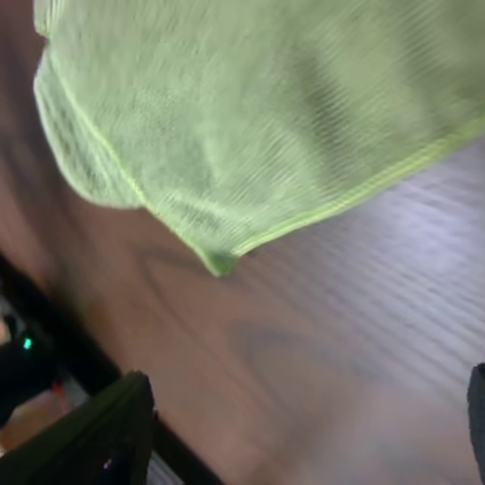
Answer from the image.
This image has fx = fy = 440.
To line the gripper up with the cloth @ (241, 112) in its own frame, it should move 0.022 metres left and 0.048 metres up.
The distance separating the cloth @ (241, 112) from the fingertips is 0.103 metres.
